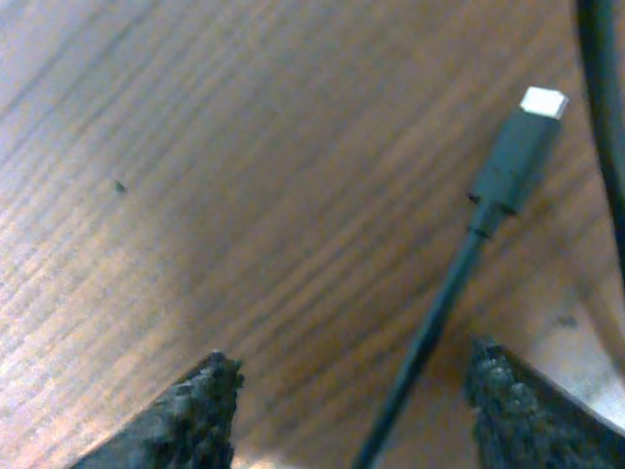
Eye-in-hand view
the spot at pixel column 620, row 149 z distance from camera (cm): 9
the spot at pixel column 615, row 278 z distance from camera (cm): 9
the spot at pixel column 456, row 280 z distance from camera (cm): 10
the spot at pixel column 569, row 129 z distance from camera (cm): 9
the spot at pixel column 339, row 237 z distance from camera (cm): 11
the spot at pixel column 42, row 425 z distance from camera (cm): 13
